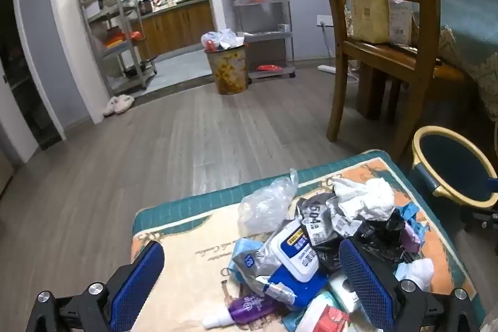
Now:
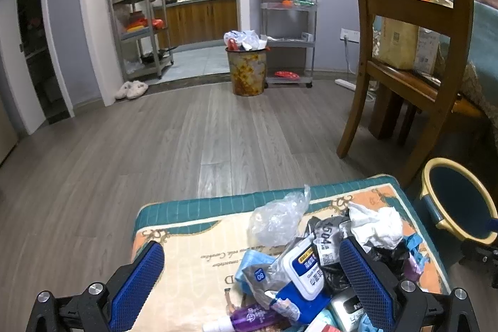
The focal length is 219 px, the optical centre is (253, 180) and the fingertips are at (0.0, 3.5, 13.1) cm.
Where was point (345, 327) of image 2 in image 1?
[347, 307]
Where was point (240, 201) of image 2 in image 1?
[229, 193]
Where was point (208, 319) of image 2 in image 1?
[208, 313]
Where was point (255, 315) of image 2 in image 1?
[251, 303]
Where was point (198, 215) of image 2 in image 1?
[190, 213]
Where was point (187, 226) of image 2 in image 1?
[180, 225]
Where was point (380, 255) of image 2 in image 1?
[373, 228]
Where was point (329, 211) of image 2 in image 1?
[319, 192]
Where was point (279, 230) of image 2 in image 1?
[267, 215]
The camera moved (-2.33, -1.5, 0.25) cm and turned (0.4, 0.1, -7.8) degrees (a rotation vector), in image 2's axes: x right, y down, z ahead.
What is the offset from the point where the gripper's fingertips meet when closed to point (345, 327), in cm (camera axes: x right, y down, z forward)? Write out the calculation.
In image 1: (347, 307)
Lens distortion: too large to triangulate
Depth by eye ~ 20.3 cm
Right of the camera ~ 11.1 cm
Down from the camera ~ 17.8 cm
Offset = (right, down, depth) - fingertips = (11.1, 17.8, 20.3) - (0.0, 3.5, 13.1) = (11.1, 14.3, 7.2) cm
If I closed now, would that point be between the fingertips? no
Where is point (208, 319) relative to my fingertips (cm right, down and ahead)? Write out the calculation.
In image 1: (208, 313)
Lens distortion: too large to triangulate
Depth by eye ~ 23.6 cm
Right of the camera ~ -5.7 cm
Down from the camera ~ 18.0 cm
Offset = (right, down, depth) - fingertips = (-5.7, 18.0, 23.6) - (0.0, 3.5, 13.1) = (-5.7, 14.5, 10.5) cm
If I closed now, would that point be between the fingertips? no
